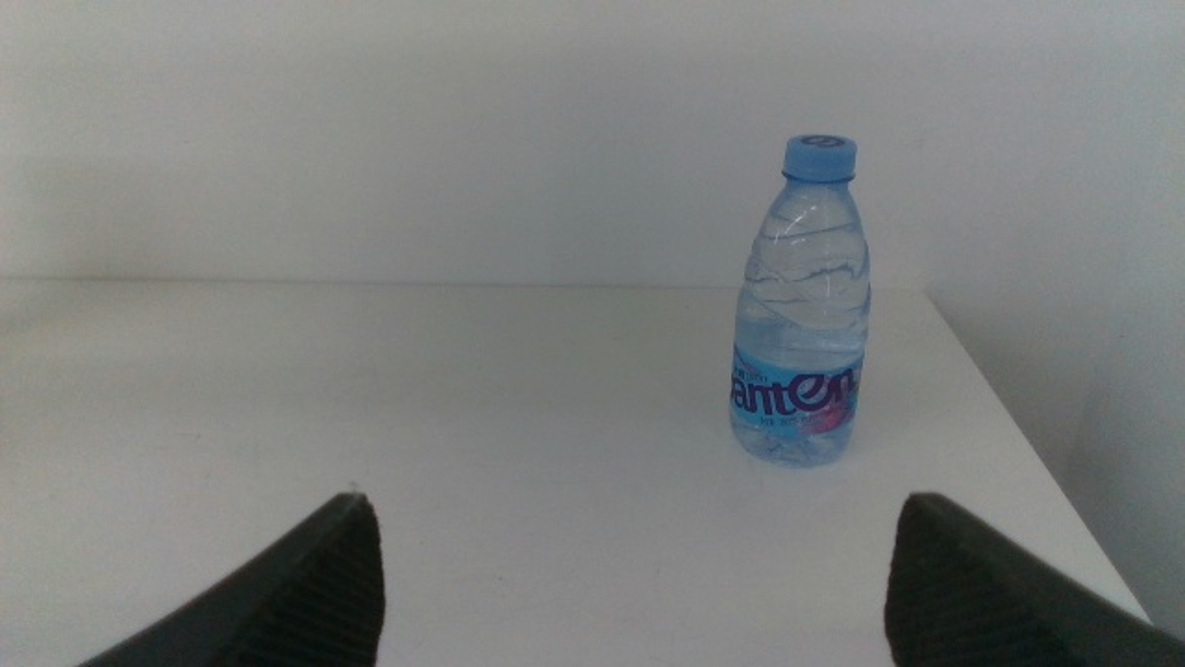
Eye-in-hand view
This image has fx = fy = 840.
Q: If this photo were printed on thin paper and viewed from the printed side, on which side would the blue cap located at (821, 154) be: right or left?
A: Right.
Q: If you could just squeeze the blue cap located at (821, 154) through an opening, would the bottle located at (804, 299) make it through that same opening?
A: No.
Q: If the blue cap located at (821, 154) were tagged 'large' and the bottle located at (804, 299) tagged 'small', would the tags be wrong?
A: Yes.
Q: Someone sees this photo reflected in a mirror. Which half, left or right, should they look at to find the bottle located at (804, 299)?
A: Left.
